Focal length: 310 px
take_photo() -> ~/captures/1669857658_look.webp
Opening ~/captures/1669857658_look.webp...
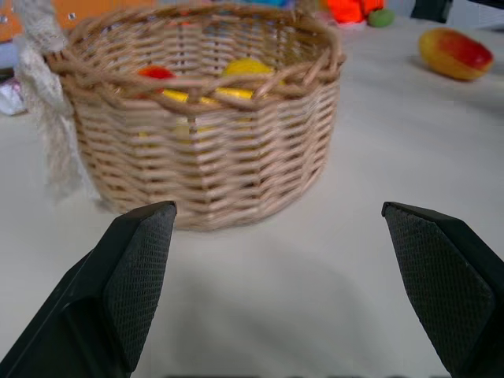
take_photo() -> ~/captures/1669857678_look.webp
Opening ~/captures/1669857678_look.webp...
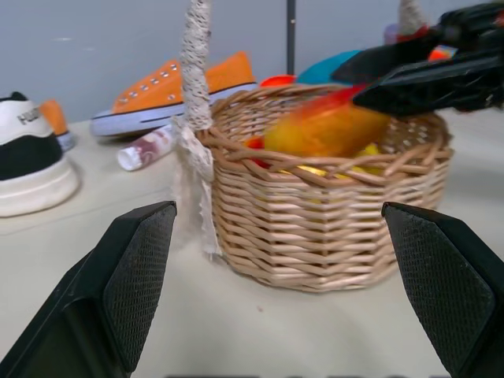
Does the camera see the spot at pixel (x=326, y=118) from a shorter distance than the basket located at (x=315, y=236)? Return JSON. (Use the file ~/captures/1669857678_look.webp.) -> {"result": false}
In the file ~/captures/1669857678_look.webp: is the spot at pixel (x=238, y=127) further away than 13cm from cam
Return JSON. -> {"result": true}
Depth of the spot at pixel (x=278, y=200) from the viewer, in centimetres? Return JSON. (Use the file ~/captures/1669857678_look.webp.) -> {"result_cm": 18.1}
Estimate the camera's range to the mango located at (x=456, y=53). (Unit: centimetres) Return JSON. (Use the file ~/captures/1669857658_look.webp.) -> {"result_cm": 40.0}
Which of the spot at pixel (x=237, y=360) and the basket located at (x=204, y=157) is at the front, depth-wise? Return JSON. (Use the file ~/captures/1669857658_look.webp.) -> {"result": "spot at pixel (x=237, y=360)"}
